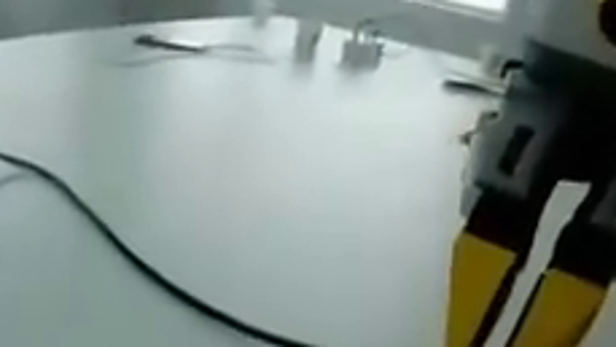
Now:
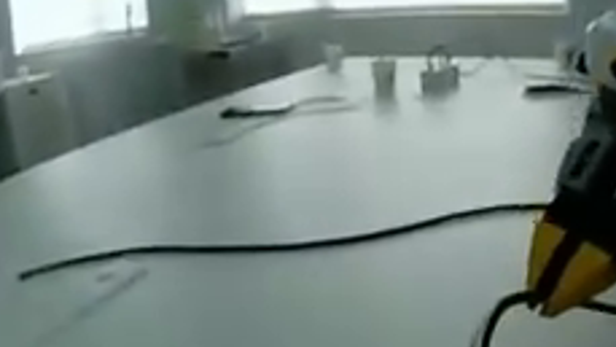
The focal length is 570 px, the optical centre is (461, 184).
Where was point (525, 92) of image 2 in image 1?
[443, 84]
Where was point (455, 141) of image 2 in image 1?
[364, 115]
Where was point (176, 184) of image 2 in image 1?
[75, 95]
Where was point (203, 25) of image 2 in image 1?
out of view
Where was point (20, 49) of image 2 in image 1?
out of view
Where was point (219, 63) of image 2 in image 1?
out of view
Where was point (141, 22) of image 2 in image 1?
out of view
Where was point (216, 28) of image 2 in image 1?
out of view
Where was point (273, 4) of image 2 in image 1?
out of view
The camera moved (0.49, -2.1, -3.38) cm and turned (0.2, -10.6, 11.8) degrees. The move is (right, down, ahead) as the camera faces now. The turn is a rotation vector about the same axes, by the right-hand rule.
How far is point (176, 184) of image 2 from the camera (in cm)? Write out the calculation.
Same point in image 1: (75, 95)
Lens distortion: too large to triangulate
Estimated depth ≈ 79.3 cm
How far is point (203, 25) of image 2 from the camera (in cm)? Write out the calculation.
Same point in image 1: out of view, so can't triangulate
Estimated depth ≈ 265.2 cm
